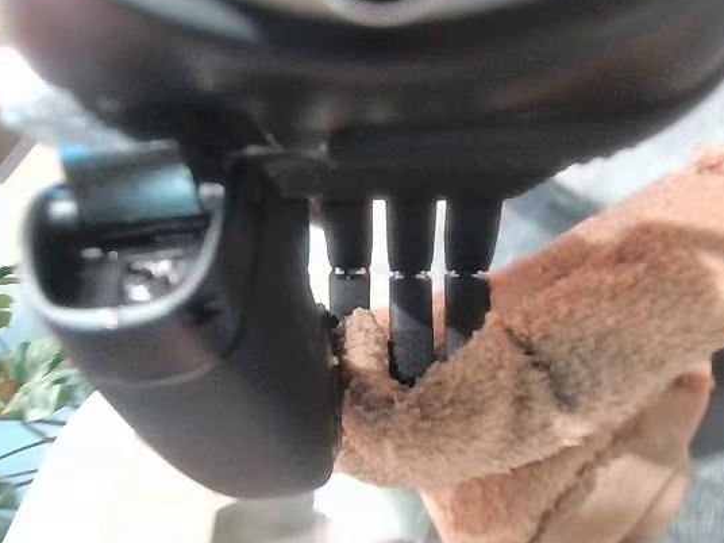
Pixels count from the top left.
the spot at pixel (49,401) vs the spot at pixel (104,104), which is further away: Looks like the spot at pixel (49,401).
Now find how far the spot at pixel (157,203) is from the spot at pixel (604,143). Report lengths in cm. Roughly 6.7 centimetres in a straight line.
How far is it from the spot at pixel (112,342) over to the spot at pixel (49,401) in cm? Approximately 105.6 centimetres.
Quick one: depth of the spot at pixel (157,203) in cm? Looks like 6.3 centimetres.
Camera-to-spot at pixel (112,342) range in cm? About 6.2 centimetres.
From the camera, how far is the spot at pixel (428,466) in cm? Depth: 8.4 centimetres.
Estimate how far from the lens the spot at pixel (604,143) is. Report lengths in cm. That's 6.1 centimetres.
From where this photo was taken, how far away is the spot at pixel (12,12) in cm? The spot at pixel (12,12) sits about 4.9 centimetres away.
